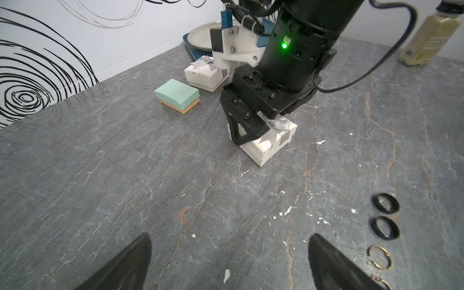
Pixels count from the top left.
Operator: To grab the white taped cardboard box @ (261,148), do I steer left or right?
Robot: Right.
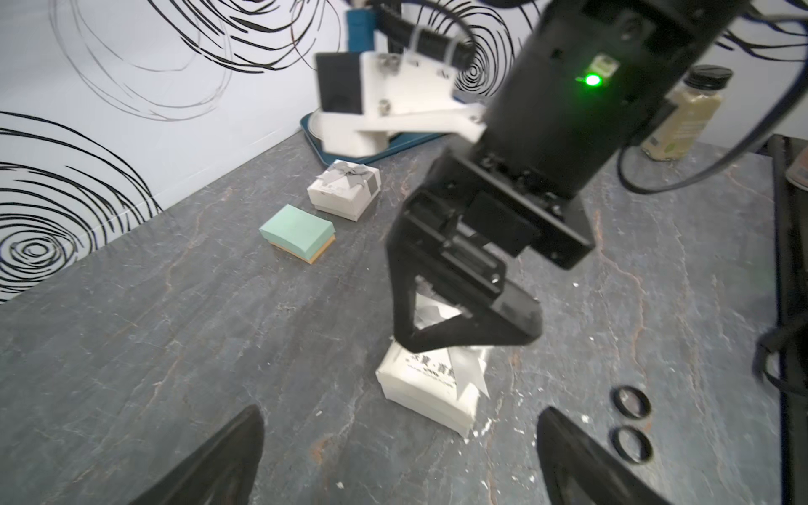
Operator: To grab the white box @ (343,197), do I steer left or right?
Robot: Left.
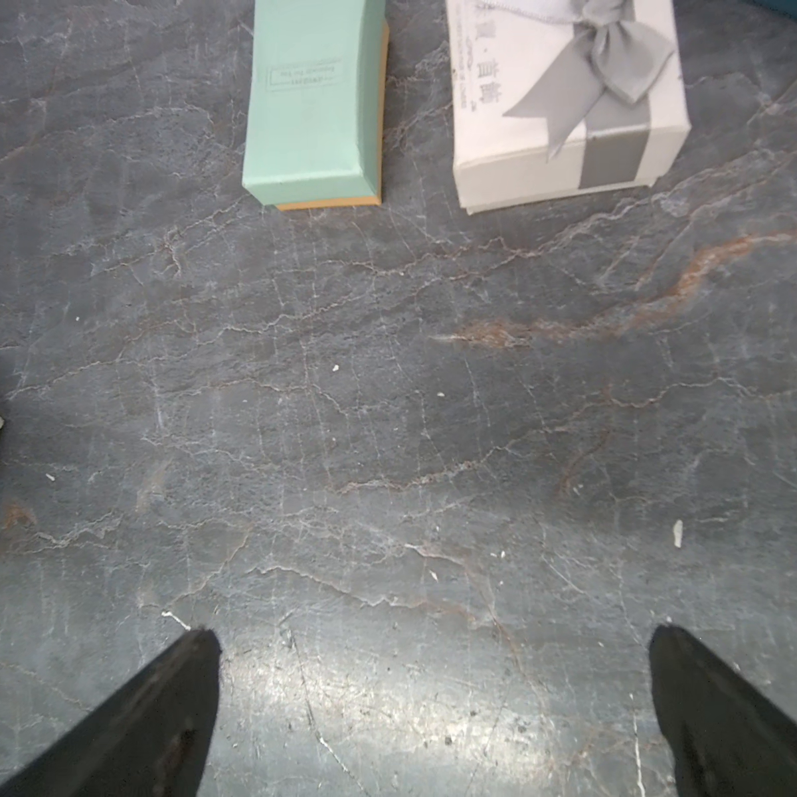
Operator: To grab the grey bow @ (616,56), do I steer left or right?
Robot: Right.
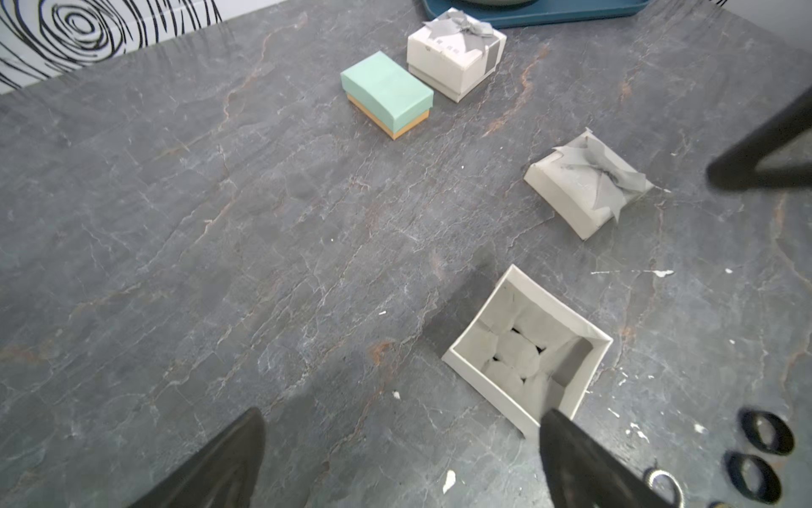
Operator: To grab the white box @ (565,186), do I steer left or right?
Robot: Right.
